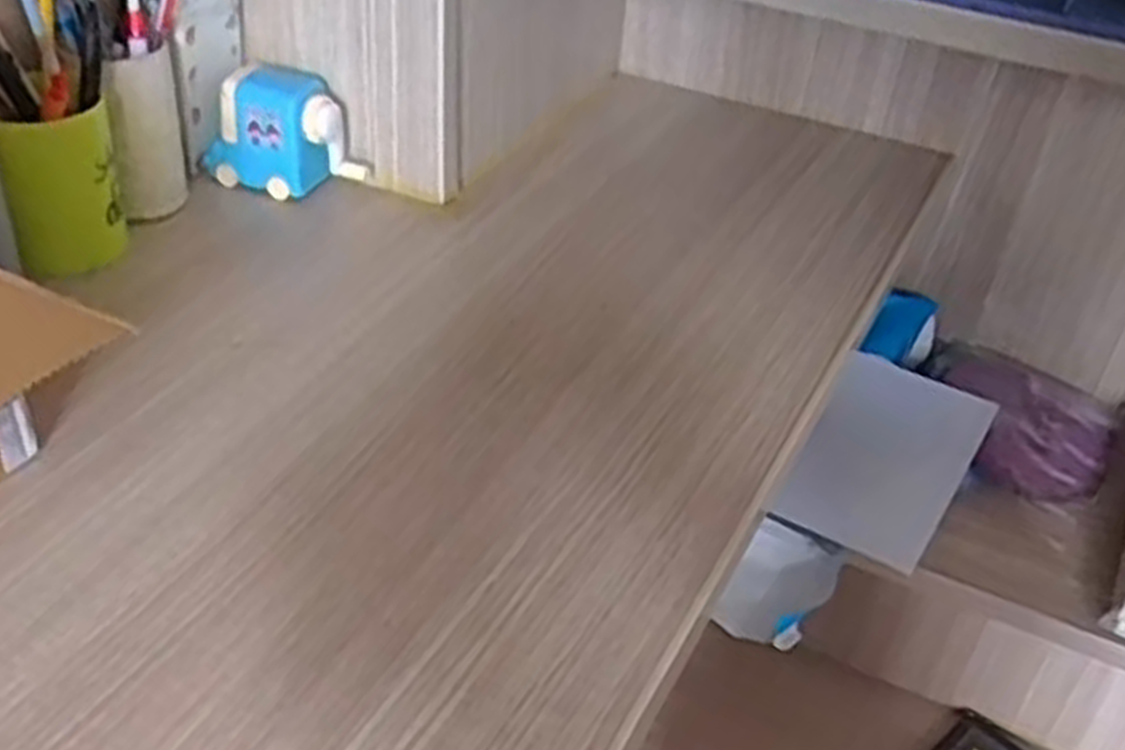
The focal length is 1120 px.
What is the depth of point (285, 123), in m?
0.729
